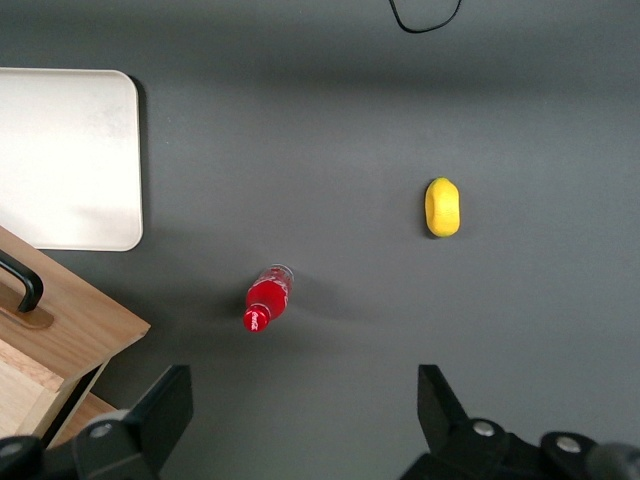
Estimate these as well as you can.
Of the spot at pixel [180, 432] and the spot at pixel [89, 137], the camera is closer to the spot at pixel [180, 432].
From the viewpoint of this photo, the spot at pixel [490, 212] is 59.4 centimeters away.
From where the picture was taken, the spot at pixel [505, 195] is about 59.0 centimeters away.
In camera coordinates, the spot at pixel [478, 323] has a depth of 61.8 centimeters.
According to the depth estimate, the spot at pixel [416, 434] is 64.6 centimeters from the camera.
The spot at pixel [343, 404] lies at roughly 64.0 centimeters from the camera.
